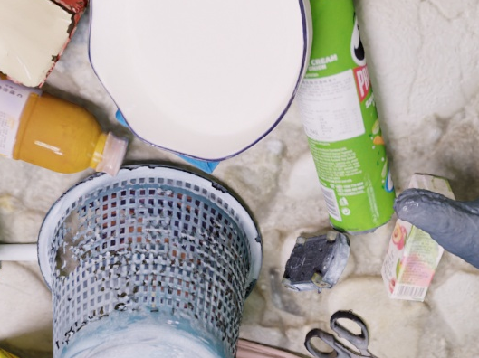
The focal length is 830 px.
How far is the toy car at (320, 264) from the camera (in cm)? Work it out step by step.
Edge pixels: (286, 261), (348, 261)
Physical size ≈ 6.0 cm
Size in pixels = 348 - 286 = 62 px
Depth = focal length * physical size / size in pixels = 830 * 6.0 / 62 = 80.3 cm
